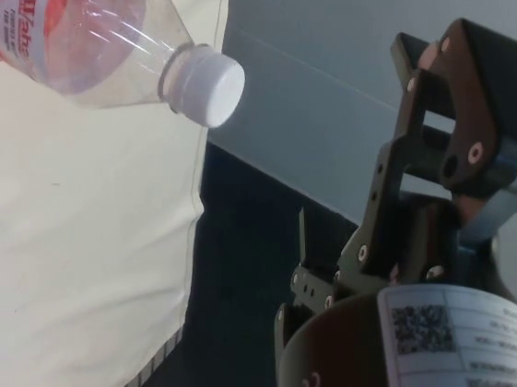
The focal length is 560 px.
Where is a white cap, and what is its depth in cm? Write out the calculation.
Pixel: (207, 87)
Endpoints: (191, 120), (224, 55)
Apparent size = sqrt((224 - 191)**2 + (120 - 55)**2) = 73 px
Actual size ~ 3.1 cm
Distance = focal length * actual size / apparent size = 560 * 3.1 / 73 = 23.8 cm
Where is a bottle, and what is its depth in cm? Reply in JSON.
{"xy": [105, 41], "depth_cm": 23.3}
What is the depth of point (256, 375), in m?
1.21
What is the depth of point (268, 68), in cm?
134.7
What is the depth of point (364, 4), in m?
1.15
